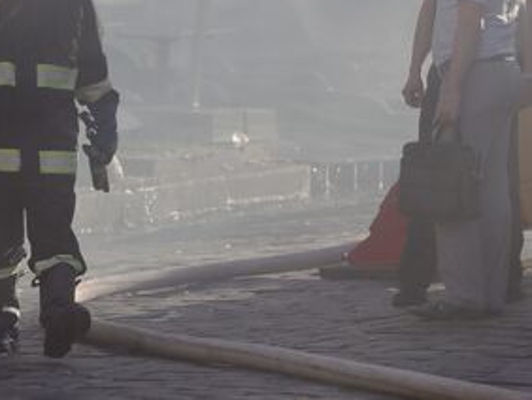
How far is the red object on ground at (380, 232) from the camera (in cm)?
1744.7
